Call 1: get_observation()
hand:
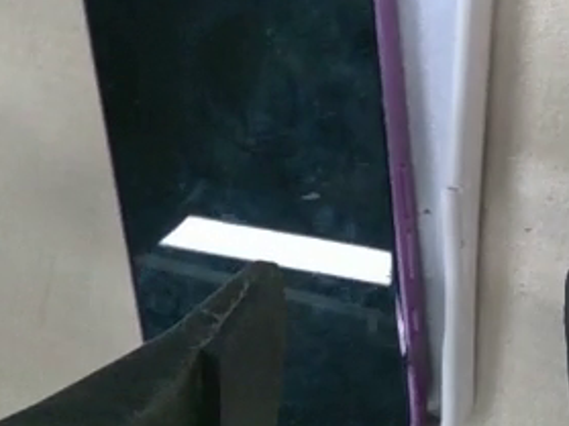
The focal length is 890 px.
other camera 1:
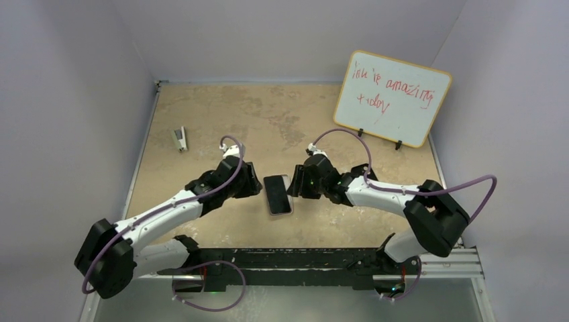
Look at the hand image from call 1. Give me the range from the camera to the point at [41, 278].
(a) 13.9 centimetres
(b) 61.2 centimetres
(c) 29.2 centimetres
c
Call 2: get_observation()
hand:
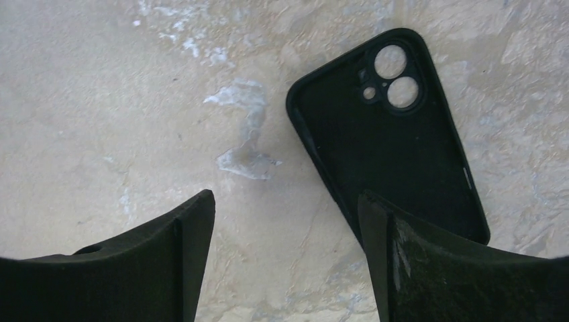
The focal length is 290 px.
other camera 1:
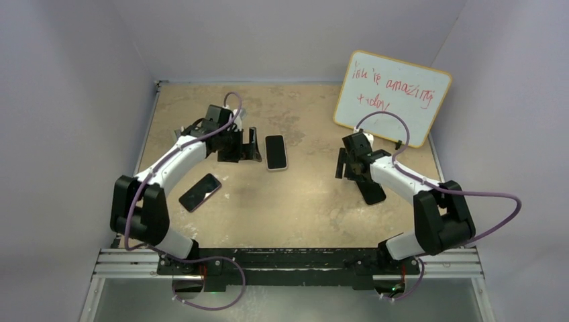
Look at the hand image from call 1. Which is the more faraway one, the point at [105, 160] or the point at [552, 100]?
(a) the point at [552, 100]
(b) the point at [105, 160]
b
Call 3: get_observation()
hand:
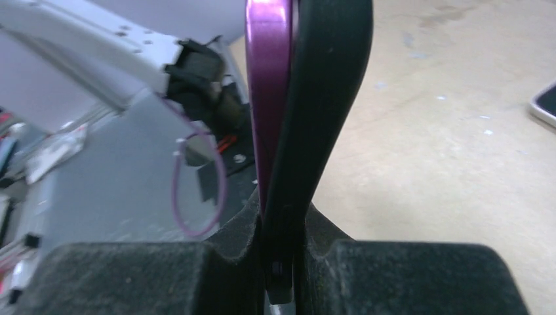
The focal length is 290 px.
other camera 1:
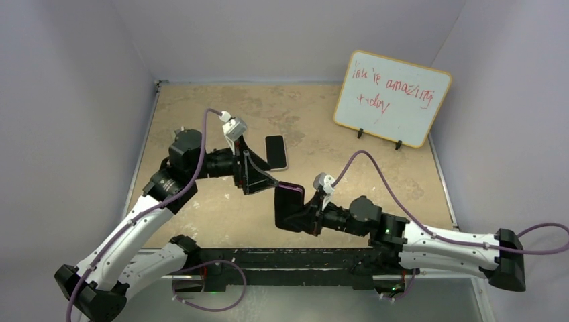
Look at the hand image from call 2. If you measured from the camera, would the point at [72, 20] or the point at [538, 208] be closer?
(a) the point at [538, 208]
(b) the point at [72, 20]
b
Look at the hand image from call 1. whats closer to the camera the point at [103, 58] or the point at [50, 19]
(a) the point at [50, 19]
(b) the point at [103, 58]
b
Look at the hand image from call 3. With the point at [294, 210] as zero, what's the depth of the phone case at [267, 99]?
-2.4 centimetres
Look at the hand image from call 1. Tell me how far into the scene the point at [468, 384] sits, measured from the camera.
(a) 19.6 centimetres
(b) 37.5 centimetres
a
